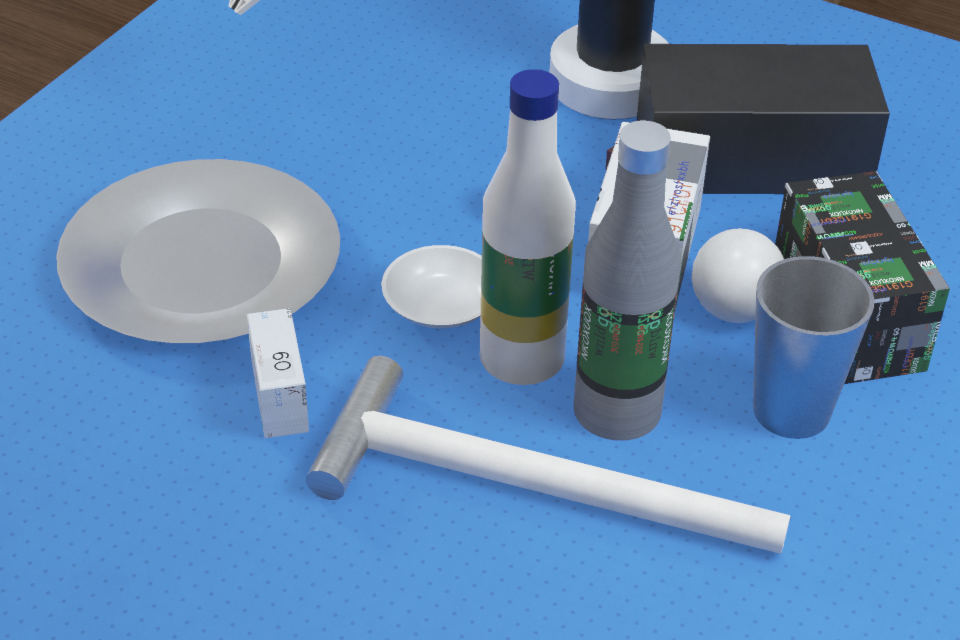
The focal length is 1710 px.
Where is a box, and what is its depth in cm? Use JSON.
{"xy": [878, 255], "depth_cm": 116.4}
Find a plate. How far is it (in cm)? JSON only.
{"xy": [197, 250], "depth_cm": 127.1}
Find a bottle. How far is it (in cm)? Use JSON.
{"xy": [527, 242], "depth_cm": 109.2}
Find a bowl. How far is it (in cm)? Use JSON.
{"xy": [435, 286], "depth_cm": 124.7}
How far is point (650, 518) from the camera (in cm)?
108.2
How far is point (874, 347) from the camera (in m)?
1.165
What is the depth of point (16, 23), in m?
3.173
